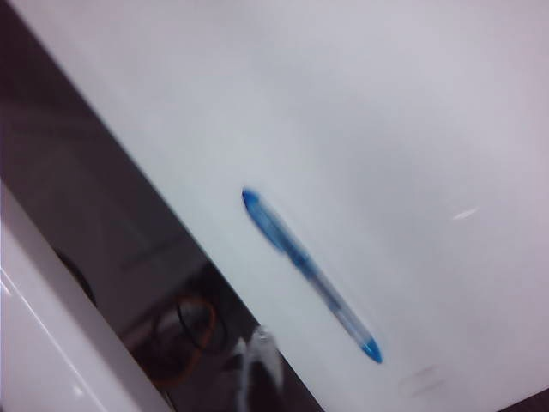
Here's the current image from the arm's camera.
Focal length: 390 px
What's the camera depth reading for the pen at 309,273?
28.1 centimeters
Find the distance between the spot at pixel 377,175 and the camera.
25.9 centimeters
Find the depth of the spot at pixel 365,227.
26.6 centimeters
Figure out the depth difference between the spot at pixel 141,145 and the closer spot at pixel 528,213
5.8 centimeters
Check whether the distance from the camera to the spot at pixel 458,214 is below 51 centimeters.
Yes
